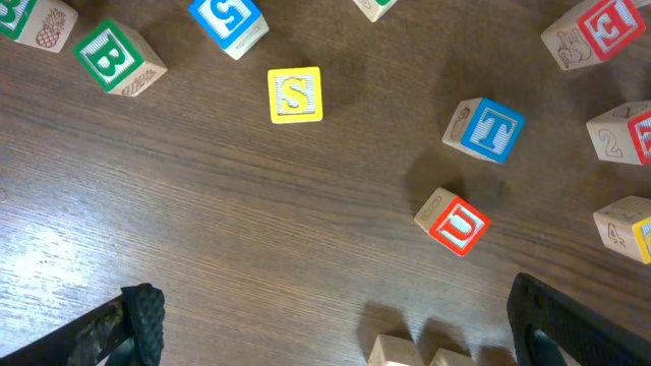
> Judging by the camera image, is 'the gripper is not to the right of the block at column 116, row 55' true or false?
false
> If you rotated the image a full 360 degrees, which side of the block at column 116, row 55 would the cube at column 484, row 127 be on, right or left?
right
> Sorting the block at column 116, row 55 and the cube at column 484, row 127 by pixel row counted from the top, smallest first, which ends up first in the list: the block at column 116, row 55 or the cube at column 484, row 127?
the block
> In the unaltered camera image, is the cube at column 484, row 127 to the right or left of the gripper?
right
